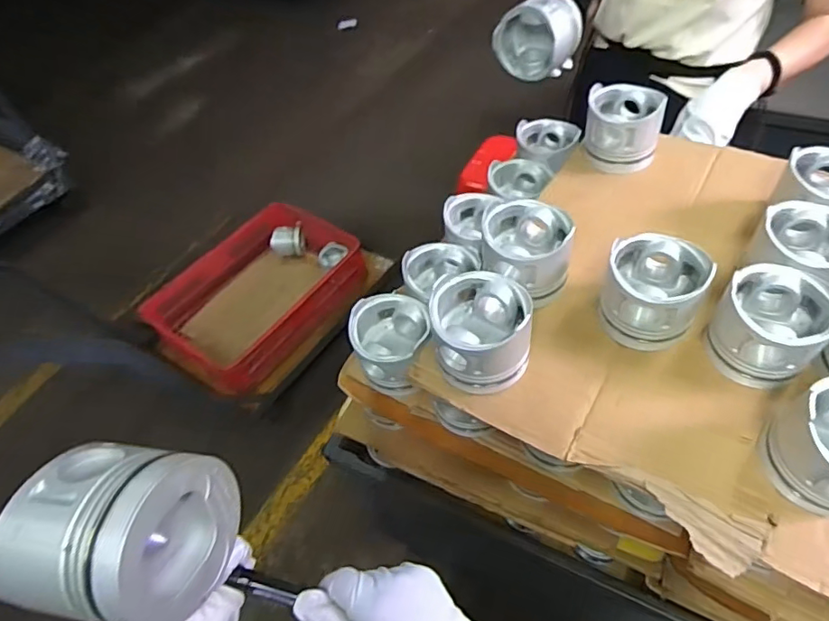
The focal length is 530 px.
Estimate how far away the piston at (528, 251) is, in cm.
64.4
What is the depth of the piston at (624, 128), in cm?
78.2
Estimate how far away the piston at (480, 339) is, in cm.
57.5
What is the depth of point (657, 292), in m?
0.54
